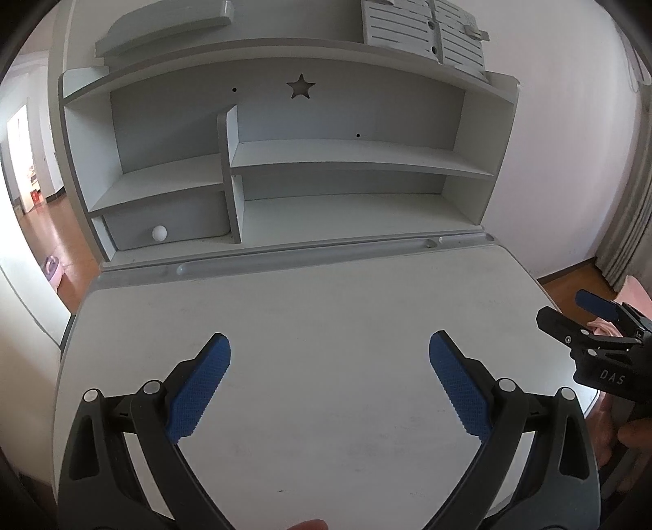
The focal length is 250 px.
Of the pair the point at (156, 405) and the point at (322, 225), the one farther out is the point at (322, 225).
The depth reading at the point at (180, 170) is 339 millimetres.
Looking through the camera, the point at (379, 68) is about 352 millimetres away.
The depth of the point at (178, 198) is 298 millimetres.
